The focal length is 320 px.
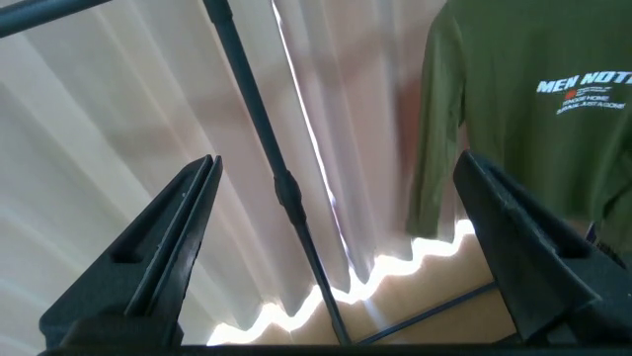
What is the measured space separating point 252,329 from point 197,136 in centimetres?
76.4

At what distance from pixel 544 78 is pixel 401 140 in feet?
1.228

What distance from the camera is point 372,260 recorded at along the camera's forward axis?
1.079 m

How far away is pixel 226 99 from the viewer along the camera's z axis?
62.9 cm

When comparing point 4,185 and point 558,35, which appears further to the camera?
point 4,185

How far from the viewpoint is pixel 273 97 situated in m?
0.658

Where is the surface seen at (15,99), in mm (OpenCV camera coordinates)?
(-499, -129, 526)

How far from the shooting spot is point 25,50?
493mm

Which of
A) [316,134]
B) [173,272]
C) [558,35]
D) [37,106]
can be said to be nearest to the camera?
[173,272]

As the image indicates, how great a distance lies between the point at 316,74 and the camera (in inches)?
25.77

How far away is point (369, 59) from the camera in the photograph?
67.2cm

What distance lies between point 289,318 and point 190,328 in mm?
327

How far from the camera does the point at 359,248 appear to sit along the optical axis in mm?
1021

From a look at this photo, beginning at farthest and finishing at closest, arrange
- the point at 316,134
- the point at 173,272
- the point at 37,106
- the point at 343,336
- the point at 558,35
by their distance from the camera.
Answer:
the point at 343,336
the point at 316,134
the point at 37,106
the point at 558,35
the point at 173,272

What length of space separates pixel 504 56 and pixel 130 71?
61.7 centimetres

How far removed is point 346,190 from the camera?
862 millimetres

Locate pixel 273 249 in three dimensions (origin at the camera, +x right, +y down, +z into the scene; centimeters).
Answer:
(-11.6, 20.7, 91.0)

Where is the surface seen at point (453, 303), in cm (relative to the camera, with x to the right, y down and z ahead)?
(45.4, 40.9, 102.4)

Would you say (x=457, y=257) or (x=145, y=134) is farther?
(x=457, y=257)

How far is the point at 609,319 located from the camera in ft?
0.300

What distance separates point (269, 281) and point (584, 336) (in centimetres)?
95.0

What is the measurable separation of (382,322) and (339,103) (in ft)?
2.407

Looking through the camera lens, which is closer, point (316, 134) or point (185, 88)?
point (185, 88)
